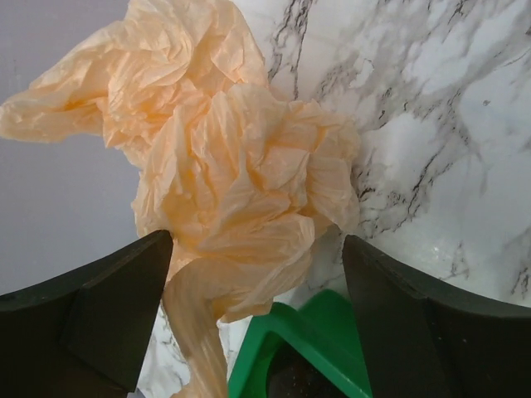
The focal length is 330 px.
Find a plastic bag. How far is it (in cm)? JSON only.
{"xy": [246, 169], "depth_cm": 13.2}
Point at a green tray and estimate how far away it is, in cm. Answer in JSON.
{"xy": [321, 331], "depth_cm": 16.3}
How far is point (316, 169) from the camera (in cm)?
15.2
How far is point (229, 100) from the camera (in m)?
0.130
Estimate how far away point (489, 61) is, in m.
0.137
